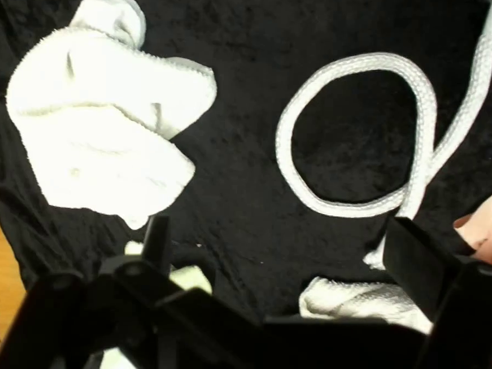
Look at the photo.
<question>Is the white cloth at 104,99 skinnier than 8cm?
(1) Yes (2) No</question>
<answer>(2) No</answer>
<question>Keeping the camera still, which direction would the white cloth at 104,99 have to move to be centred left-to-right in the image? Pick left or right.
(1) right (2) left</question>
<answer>(1) right</answer>
